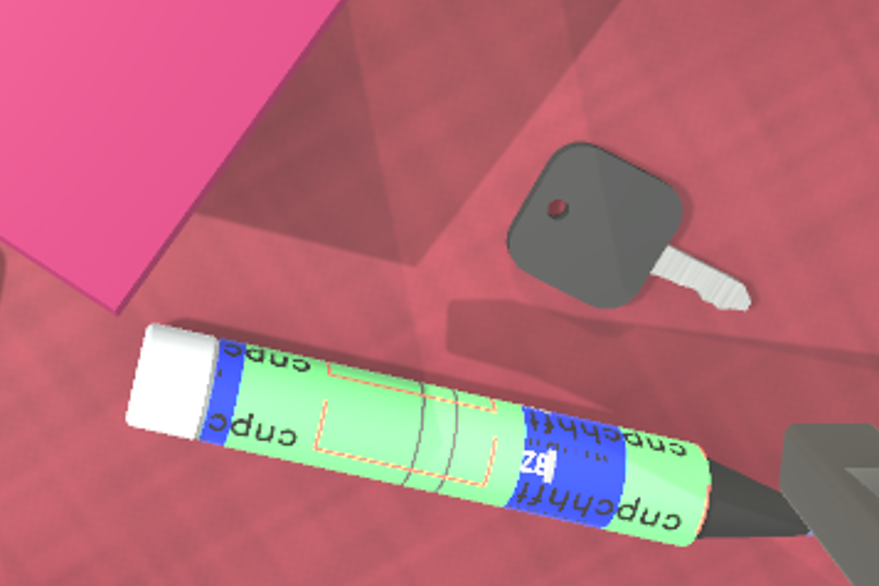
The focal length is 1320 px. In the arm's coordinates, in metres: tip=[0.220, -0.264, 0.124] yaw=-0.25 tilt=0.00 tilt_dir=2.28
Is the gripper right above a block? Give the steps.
Block: pixel (65, 20)
Going straight down, the gripper lands at: (310, 205)
Offset right in the image ~ -0.036 m
Offset up in the image ~ 0.043 m
Image right, in the arm's axes = (cos(yaw), sin(yaw)) = (cos(-0.25), sin(-0.25)) = (0.969, -0.247)
Image up, in the arm's axes = (-sin(yaw), cos(yaw)) = (0.247, 0.969)
Move = offset right * image right + offset up * image up = -0.036 * (0.969, -0.247) + 0.043 * (0.247, 0.969) = (-0.024, 0.051) m
Target = tip + move = (0.220, -0.264) + (-0.024, 0.051) = (0.196, -0.213) m
Length of the move = sqrt((-0.024)**2 + 0.051**2) = 0.056 m
Lined up (within 0.02 m)? 0.056 >= 0.02, so no
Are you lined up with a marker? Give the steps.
Marker: pixel (446, 441)
Going straight down, the gripper lands at: (310, 205)
Offset right in the image ~ 0.024 m
Offset up in the image ~ -0.038 m
Image right, in the arm's axes = (cos(yaw), sin(yaw)) = (cos(-0.25), sin(-0.25)) = (0.969, -0.247)
Image up, in the arm's axes = (-sin(yaw), cos(yaw)) = (0.247, 0.969)
Move = offset right * image right + offset up * image up = 0.024 * (0.969, -0.247) + (-0.038) * (0.247, 0.969) = (0.014, -0.043) m
Target = tip + move = (0.220, -0.264) + (0.014, -0.043) = (0.234, -0.307) m
Length of the move = sqrt(0.014**2 + (-0.043)**2) = 0.045 m
Lined up (within 0.02 m)? 0.045 >= 0.02, so no
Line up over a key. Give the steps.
Key: pixel (609, 232)
Going straight down, the gripper lands at: (310, 205)
Offset right in the image ~ 0.055 m
Offset up in the image ~ -0.004 m
Image right, in the arm's axes = (cos(yaw), sin(yaw)) = (cos(-0.25), sin(-0.25)) = (0.969, -0.247)
Image up, in the arm's axes = (-sin(yaw), cos(yaw)) = (0.247, 0.969)
Move = offset right * image right + offset up * image up = 0.055 * (0.969, -0.247) + (-0.004) * (0.247, 0.969) = (0.052, -0.017) m
Target = tip + move = (0.220, -0.264) + (0.052, -0.017) = (0.272, -0.281) m
Length of the move = sqrt(0.052**2 + (-0.017)**2) = 0.055 m
Lined up before moving (within 0.02 m)? 0.055 >= 0.02, so no
